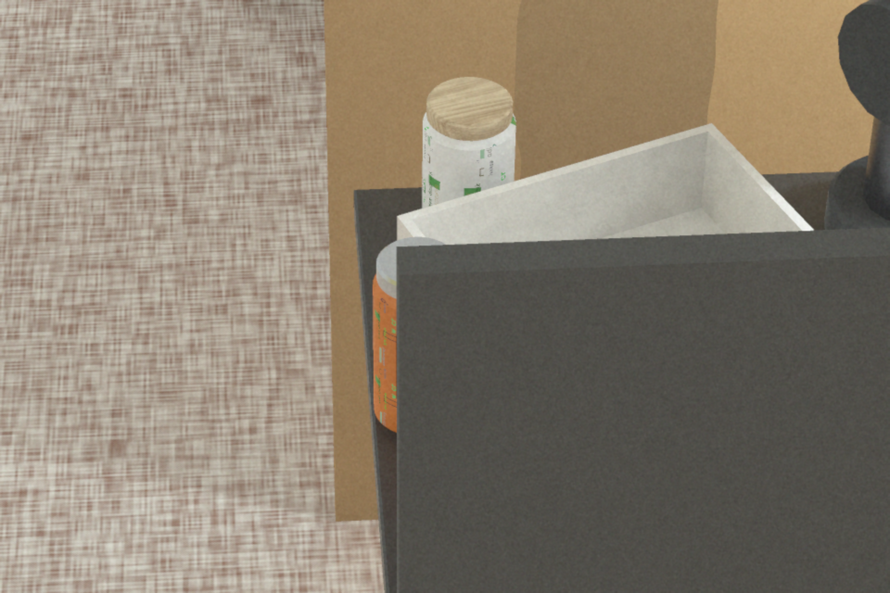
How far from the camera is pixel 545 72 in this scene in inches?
94.41

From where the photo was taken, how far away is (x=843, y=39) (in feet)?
6.291

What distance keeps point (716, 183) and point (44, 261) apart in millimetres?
1232

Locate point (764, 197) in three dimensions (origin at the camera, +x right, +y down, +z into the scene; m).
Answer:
(0.231, -0.072, 1.948)

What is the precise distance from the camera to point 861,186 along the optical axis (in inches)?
79.34

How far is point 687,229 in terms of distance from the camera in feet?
6.644

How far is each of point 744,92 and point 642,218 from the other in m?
0.442

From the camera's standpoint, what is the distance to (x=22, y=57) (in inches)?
132.33

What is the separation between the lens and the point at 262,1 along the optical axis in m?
3.464

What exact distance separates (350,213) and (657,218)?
1.695 ft

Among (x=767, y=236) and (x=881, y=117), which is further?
(x=881, y=117)

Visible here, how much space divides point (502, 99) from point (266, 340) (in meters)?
1.045

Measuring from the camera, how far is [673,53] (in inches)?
94.29

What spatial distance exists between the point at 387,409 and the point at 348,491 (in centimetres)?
88.5

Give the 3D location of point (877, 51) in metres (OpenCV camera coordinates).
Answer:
(0.304, -0.173, 1.893)

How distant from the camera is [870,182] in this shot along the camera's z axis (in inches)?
78.20

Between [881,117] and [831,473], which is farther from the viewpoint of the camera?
[881,117]

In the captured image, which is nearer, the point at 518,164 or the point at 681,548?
the point at 681,548

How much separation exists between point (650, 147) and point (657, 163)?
0.018 meters

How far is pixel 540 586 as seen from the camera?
131.9 cm

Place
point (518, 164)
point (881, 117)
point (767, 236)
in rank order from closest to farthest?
point (767, 236)
point (881, 117)
point (518, 164)

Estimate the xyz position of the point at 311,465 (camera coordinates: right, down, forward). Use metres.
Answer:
(-0.139, 0.176, 2.801)

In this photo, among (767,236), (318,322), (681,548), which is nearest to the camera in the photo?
(767,236)
